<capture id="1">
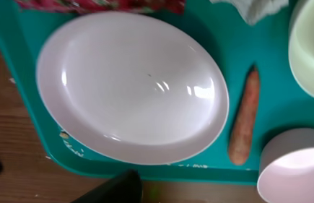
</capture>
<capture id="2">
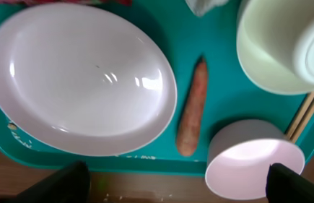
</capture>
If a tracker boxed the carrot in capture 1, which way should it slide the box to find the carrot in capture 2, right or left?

left

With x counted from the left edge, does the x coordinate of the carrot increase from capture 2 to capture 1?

yes

